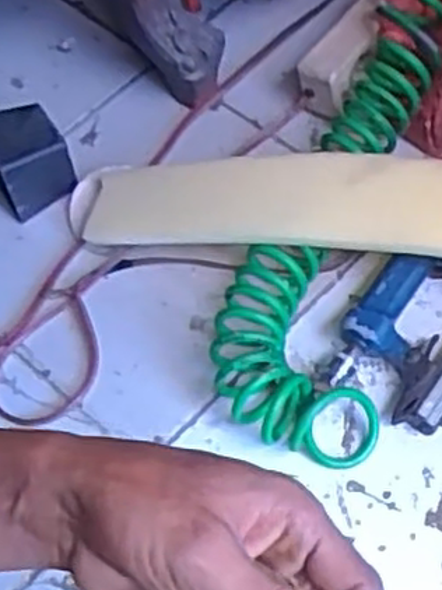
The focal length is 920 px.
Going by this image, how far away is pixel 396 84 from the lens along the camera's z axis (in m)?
0.792

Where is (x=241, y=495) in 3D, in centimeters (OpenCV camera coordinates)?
(0.8, 7.6, 34.2)

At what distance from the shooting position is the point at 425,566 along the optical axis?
0.621m

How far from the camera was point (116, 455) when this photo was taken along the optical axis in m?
0.355

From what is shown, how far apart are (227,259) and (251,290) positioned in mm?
63

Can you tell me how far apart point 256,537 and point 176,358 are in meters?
0.404

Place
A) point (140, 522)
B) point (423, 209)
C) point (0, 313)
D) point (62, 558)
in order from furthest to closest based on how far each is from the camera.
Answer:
point (0, 313) > point (423, 209) > point (62, 558) > point (140, 522)

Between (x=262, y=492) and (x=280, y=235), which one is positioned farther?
(x=280, y=235)

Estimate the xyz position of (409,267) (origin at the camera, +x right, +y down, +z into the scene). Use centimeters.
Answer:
(14.6, -2.1, 70.4)

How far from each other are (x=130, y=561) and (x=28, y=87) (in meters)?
0.660

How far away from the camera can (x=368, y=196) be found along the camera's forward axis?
26.85 inches

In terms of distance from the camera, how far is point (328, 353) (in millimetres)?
719

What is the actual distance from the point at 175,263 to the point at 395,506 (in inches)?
10.84

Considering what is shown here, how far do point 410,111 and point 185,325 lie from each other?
0.269 m

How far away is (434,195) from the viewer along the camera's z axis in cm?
68.1

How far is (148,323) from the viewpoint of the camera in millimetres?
762

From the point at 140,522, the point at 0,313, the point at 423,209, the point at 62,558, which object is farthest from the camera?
the point at 0,313

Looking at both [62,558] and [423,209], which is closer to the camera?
[62,558]

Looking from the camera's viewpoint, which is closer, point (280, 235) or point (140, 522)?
point (140, 522)

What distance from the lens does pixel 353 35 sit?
0.852 meters

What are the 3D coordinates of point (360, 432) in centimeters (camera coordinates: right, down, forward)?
(10.5, 10.4, 67.8)

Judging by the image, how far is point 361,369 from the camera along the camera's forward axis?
2.296 feet

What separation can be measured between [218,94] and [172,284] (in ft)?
0.648
